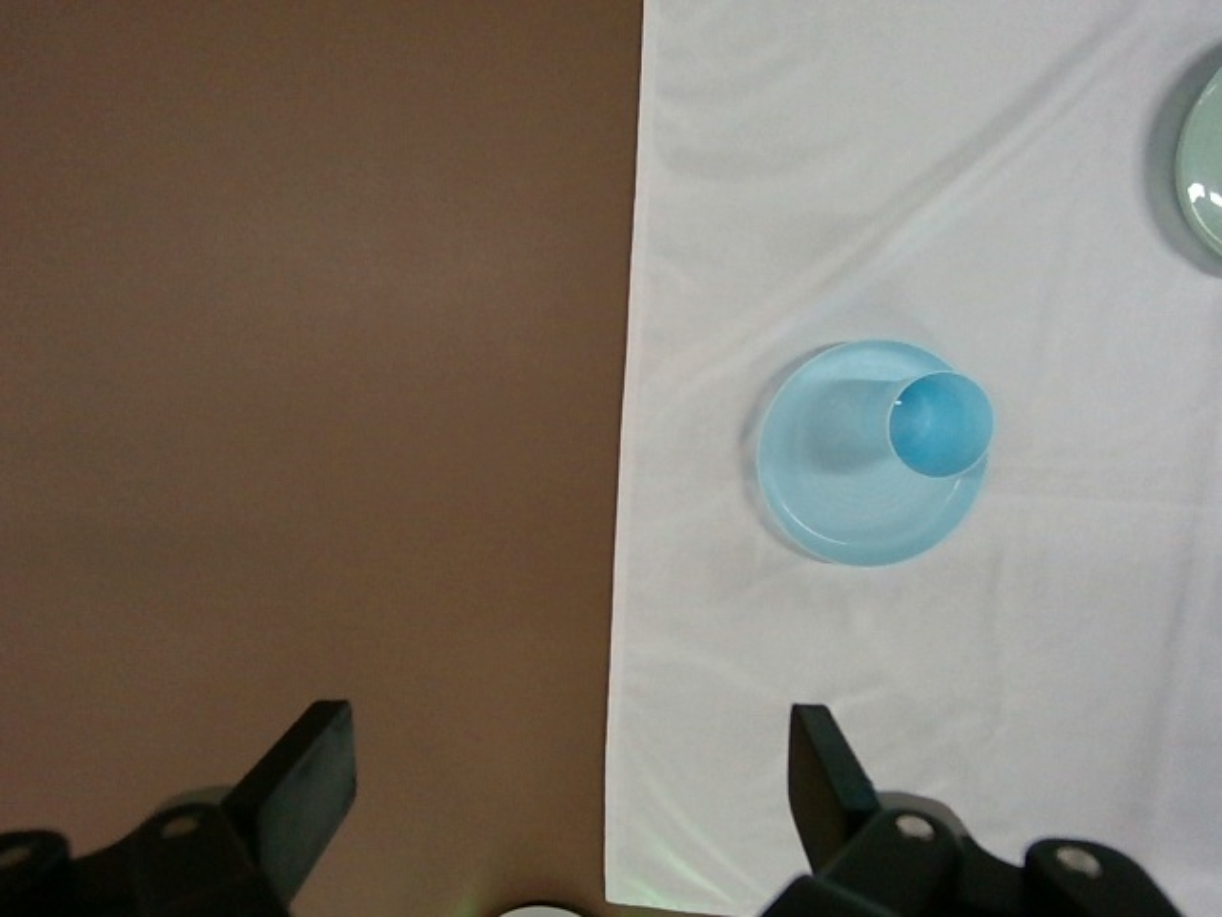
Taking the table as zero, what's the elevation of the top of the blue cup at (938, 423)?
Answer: About 7.8 centimetres.
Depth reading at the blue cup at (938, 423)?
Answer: About 55.6 centimetres.
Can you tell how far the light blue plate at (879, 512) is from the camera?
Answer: About 61.4 centimetres.
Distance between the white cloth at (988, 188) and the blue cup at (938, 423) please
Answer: About 19.2 centimetres.
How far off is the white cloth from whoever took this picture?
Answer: About 57.5 centimetres.
